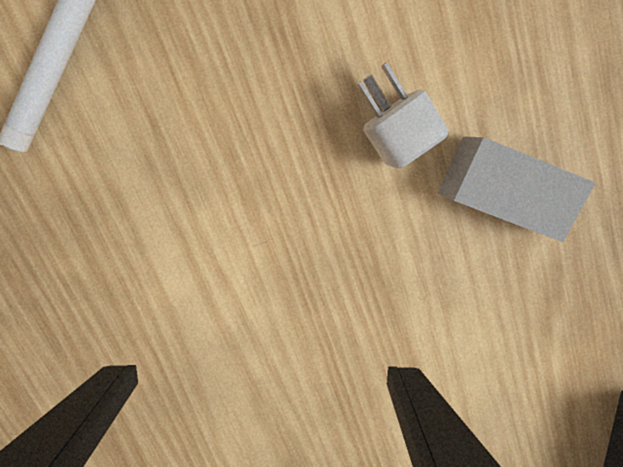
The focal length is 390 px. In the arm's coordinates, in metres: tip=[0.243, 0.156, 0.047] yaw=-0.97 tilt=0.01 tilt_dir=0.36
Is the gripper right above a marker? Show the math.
Marker: pixel (45, 73)
Spot straight below the gripper: (284, 249)
Offset right in the picture: about -0.104 m
Offset up in the picture: about 0.083 m
Picture right, in the arm's axes = (cos(yaw), sin(yaw)) = (cos(-0.97), sin(-0.97)) = (0.565, -0.825)
Picture up, in the arm's axes = (-sin(yaw), cos(yaw)) = (0.825, 0.565)
Move = offset right * picture right + offset up * picture up = -0.104 * (0.565, -0.825) + 0.083 * (0.825, 0.565) = (0.010, 0.133) m
New position = tip + move = (0.243, 0.156) + (0.010, 0.133) = (0.253, 0.289) m
Distance to move = sqrt(0.010^2 + 0.133^2) = 0.133 m
Lined up (within 0.02 m)? 0.133 >= 0.02, so no
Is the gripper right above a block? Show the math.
Block: pixel (515, 187)
Spot straight below the gripper: (284, 249)
Offset right in the picture: about 0.105 m
Offset up in the picture: about 0.038 m
Picture right, in the arm's axes = (cos(yaw), sin(yaw)) = (cos(-0.97), sin(-0.97)) = (0.565, -0.825)
Picture up, in the arm's axes = (-sin(yaw), cos(yaw)) = (0.825, 0.565)
Move = offset right * picture right + offset up * picture up = 0.105 * (0.565, -0.825) + 0.038 * (0.825, 0.565) = (0.091, -0.065) m
New position = tip + move = (0.243, 0.156) + (0.091, -0.065) = (0.334, 0.091) m
Distance to move = sqrt(0.091^2 + (-0.065)^2) = 0.112 m
Lined up (within 0.02 m)? 0.112 >= 0.02, so no
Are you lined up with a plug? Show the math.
Plug: pixel (401, 123)
Spot straight below the gripper: (284, 249)
Offset right in the picture: about 0.050 m
Offset up in the picture: about 0.065 m
Picture right, in the arm's axes = (cos(yaw), sin(yaw)) = (cos(-0.97), sin(-0.97)) = (0.565, -0.825)
Picture up, in the arm's axes = (-sin(yaw), cos(yaw)) = (0.825, 0.565)
Move = offset right * picture right + offset up * picture up = 0.050 * (0.565, -0.825) + 0.065 * (0.825, 0.565) = (0.082, -0.005) m
New position = tip + move = (0.243, 0.156) + (0.082, -0.005) = (0.325, 0.151) m
Distance to move = sqrt(0.082^2 + (-0.005)^2) = 0.082 m
Lined up (within 0.02 m)? 0.082 >= 0.02, so no
